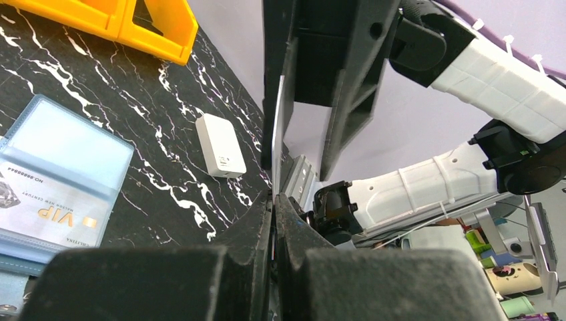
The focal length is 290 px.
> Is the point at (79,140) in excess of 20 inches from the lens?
nope
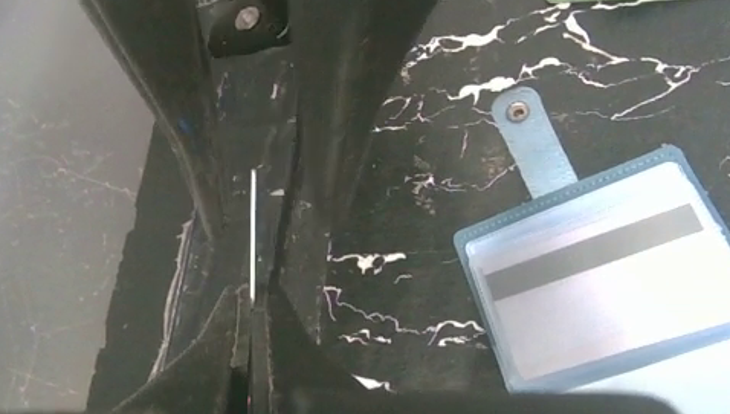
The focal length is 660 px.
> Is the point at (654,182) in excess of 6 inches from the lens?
yep
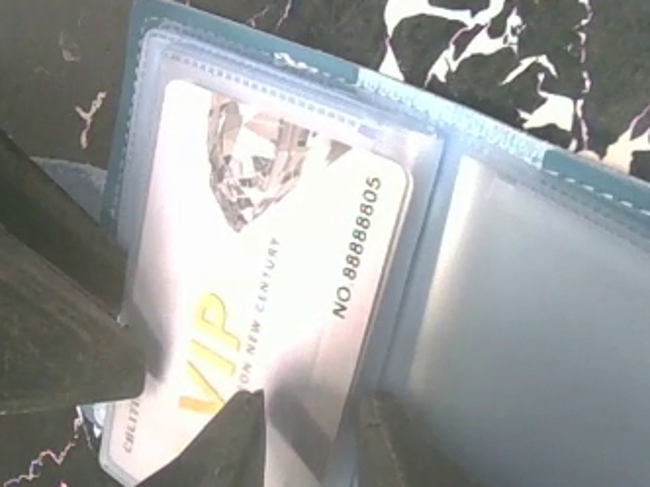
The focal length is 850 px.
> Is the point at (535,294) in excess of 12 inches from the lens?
nope
